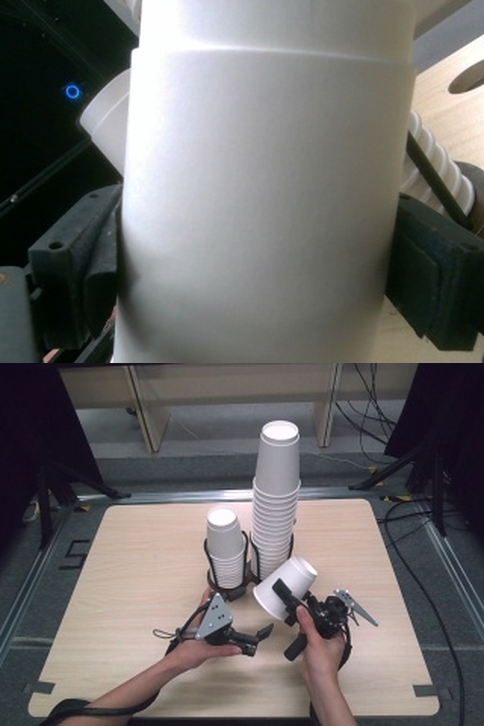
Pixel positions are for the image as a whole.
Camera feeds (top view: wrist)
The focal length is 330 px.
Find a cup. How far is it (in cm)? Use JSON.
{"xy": [263, 204], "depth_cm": 6.1}
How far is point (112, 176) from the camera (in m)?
1.540
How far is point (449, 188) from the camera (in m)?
0.179
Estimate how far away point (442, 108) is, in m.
0.305
